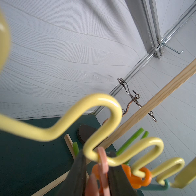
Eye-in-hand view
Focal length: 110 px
What's the straight-line gap from fingertip to the pink clothespin @ <102, 162> in cm? Format: JSON

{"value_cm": 2.3}

